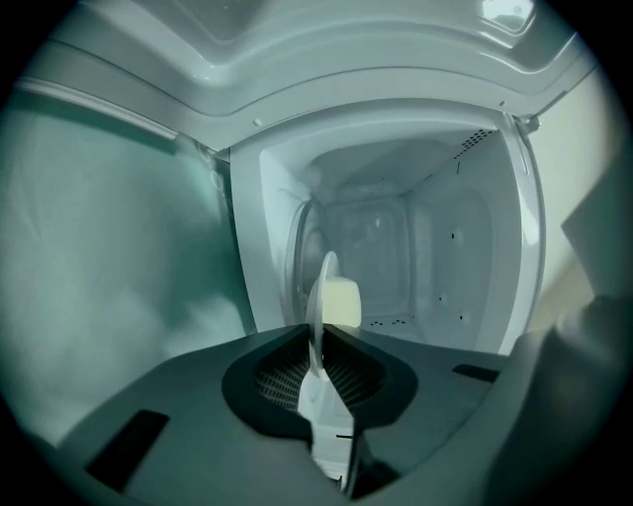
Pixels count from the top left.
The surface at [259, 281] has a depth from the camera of 111 mm.
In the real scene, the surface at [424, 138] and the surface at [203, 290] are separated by 204 mm, point to point.
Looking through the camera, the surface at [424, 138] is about 82 mm away.
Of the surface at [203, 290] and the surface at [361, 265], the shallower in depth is the surface at [203, 290].
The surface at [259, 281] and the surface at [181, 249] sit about 61 mm from each other.
